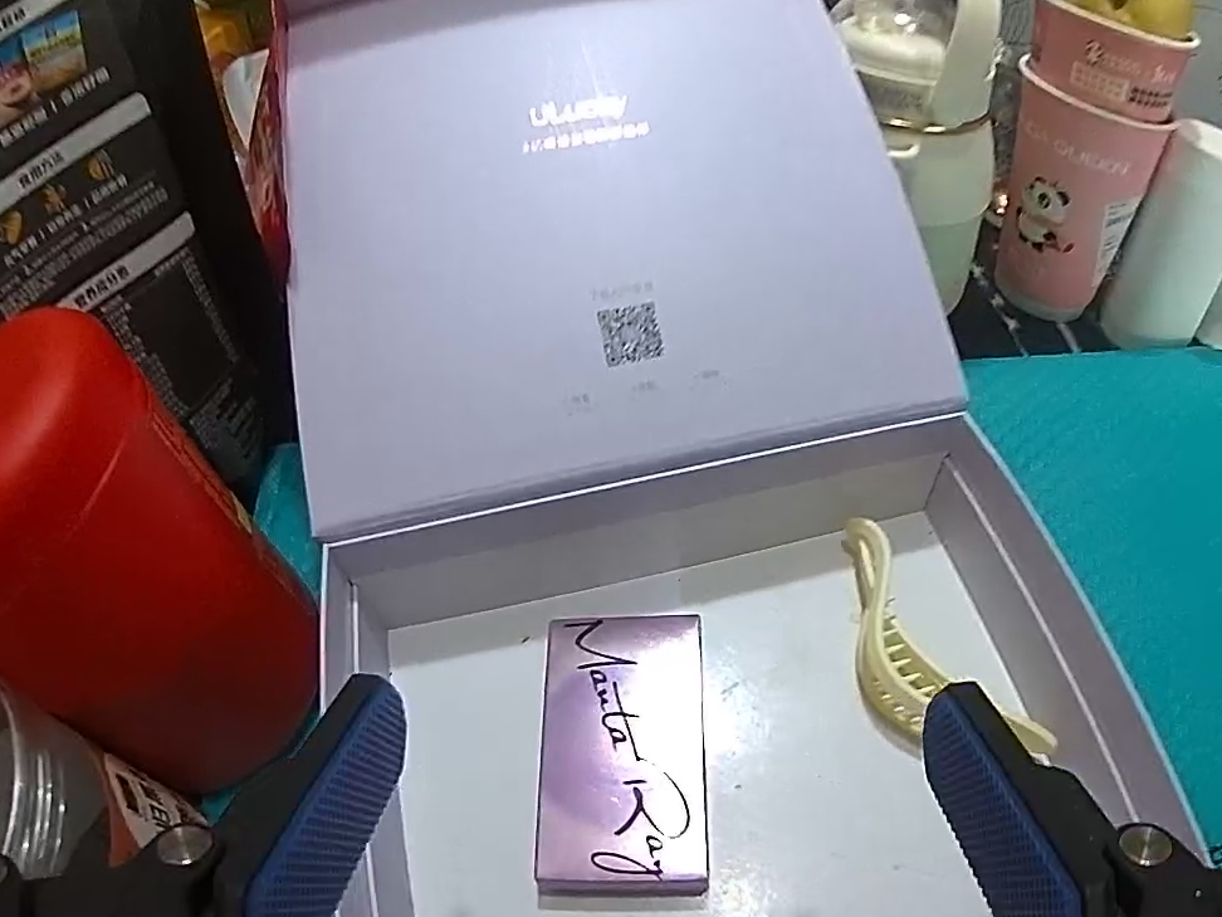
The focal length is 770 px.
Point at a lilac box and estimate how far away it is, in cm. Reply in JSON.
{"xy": [621, 820], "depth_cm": 20.8}
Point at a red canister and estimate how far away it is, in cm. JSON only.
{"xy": [48, 518], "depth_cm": 14.1}
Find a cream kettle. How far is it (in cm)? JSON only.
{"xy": [922, 53], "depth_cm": 26.5}
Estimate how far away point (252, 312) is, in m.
0.269
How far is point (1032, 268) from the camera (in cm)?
36.7
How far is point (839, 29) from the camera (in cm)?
27.7
